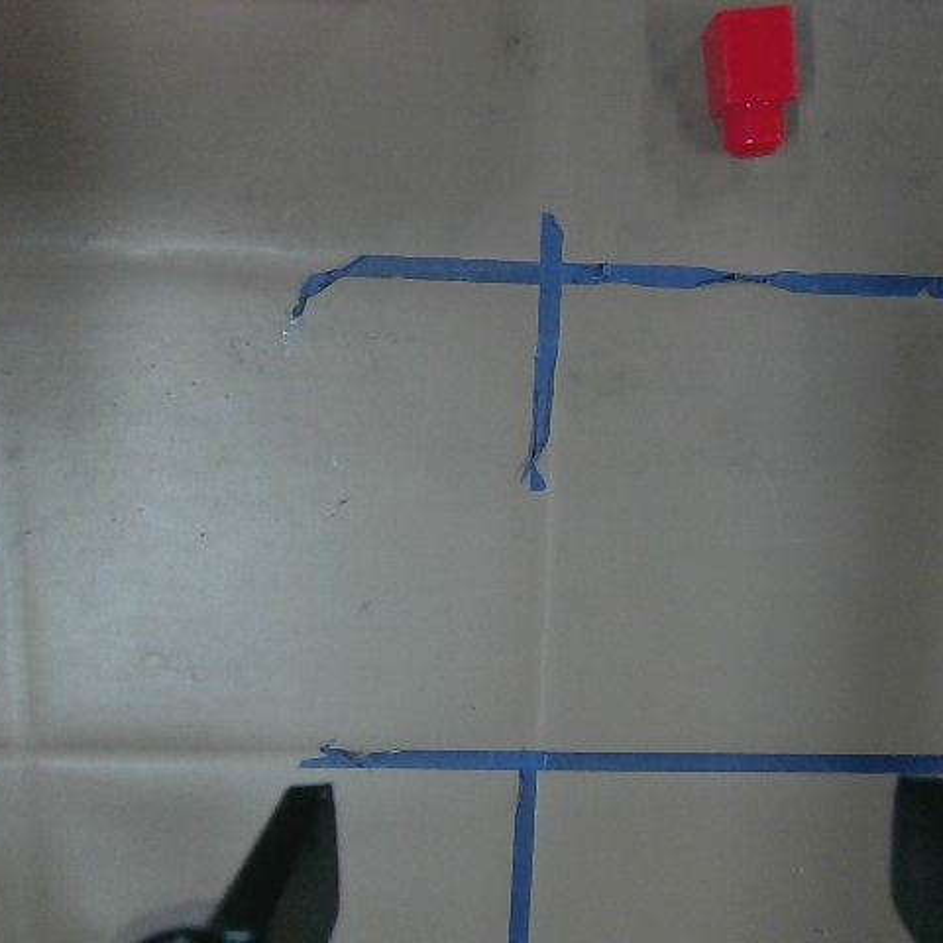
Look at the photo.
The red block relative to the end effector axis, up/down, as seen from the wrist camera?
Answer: Up: 0.210 m
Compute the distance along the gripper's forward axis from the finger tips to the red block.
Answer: ~0.244 m
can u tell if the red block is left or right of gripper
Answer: Right
